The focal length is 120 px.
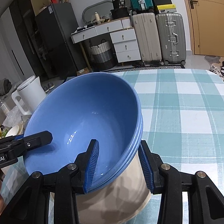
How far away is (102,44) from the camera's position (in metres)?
1.85

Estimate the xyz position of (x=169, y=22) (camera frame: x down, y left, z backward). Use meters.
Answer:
(-1.255, -0.776, -1.245)

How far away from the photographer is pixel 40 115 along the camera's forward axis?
16.7 centimetres

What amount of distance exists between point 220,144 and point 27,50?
142.10 inches

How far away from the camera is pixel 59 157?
0.16 meters

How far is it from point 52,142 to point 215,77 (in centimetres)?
61.5

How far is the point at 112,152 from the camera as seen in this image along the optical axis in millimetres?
148

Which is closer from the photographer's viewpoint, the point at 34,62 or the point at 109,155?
the point at 109,155

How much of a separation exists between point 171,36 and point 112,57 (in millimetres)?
1092

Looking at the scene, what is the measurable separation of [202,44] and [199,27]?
0.35 metres

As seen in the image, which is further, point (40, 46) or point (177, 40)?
point (40, 46)

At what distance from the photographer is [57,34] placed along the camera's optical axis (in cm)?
178.7

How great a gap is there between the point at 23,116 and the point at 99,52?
1653mm

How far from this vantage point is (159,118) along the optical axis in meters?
0.32

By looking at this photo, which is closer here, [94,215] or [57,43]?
[94,215]

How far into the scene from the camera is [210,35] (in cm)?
142.6

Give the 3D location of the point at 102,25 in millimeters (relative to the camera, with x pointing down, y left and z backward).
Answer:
(-1347, 172, -1570)

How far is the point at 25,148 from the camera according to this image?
11.5 cm

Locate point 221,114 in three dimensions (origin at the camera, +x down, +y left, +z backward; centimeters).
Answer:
(0.7, -31.6, -24.8)

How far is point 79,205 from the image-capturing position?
0.18m

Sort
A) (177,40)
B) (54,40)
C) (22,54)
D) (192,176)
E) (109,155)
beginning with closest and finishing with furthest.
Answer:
(192,176) < (109,155) < (177,40) < (54,40) < (22,54)

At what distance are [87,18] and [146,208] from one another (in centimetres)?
272.8

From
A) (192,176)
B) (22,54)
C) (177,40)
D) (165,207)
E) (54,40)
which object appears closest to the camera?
(165,207)
